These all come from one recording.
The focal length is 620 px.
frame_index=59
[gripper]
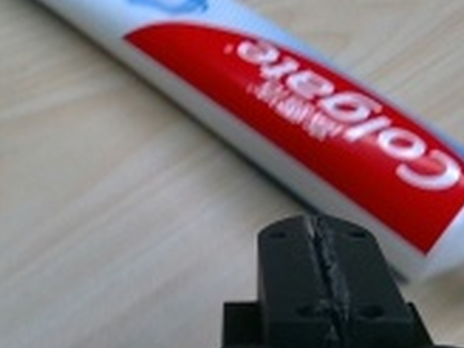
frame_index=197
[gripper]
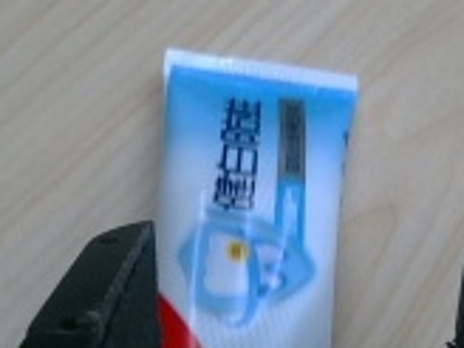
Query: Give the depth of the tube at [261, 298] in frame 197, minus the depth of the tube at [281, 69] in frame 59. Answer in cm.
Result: -4.0 cm
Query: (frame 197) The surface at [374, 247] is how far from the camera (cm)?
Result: 17.0 cm
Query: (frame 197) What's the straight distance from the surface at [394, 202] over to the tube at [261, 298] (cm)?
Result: 5.8 cm
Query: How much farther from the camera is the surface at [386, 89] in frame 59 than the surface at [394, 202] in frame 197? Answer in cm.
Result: 4.7 cm
